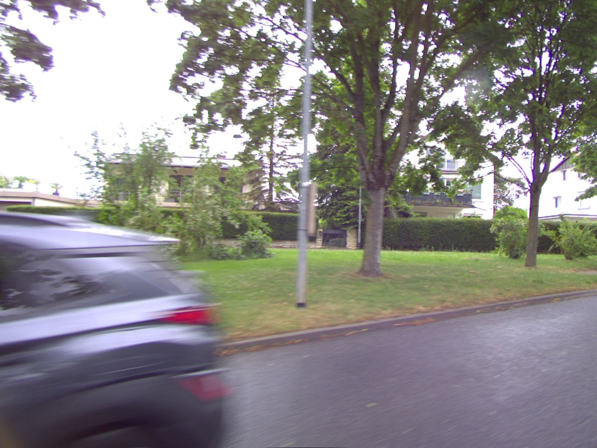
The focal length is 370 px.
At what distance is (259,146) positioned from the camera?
1111 cm

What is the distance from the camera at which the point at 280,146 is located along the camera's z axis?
89.1 ft

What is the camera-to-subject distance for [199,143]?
9.64 m

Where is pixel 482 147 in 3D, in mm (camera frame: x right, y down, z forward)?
(7441, -2971, 14724)

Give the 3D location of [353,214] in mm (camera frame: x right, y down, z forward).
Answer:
(3297, -516, 21786)

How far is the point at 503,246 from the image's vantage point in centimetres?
1684

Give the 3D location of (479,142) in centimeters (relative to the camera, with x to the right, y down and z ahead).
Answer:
(762, -328, 1530)

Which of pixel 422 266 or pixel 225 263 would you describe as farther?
pixel 422 266

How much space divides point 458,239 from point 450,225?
986 millimetres

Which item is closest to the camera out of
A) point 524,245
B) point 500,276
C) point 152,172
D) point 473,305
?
point 473,305

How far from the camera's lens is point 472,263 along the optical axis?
12.9 m

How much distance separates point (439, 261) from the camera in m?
12.6

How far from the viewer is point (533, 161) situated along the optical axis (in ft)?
42.2

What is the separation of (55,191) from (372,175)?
3043 centimetres

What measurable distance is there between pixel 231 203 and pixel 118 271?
11.5 meters

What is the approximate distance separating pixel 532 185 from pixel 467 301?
8.39m

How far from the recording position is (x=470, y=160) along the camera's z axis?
13.9m

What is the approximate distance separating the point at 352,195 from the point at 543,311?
1644cm

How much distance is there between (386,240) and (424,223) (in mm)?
2550

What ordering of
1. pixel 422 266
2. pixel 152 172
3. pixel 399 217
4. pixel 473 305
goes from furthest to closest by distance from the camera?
pixel 399 217 → pixel 152 172 → pixel 422 266 → pixel 473 305

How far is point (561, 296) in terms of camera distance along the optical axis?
793 centimetres

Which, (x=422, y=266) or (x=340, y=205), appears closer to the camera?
(x=422, y=266)

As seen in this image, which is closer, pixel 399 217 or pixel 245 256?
pixel 245 256
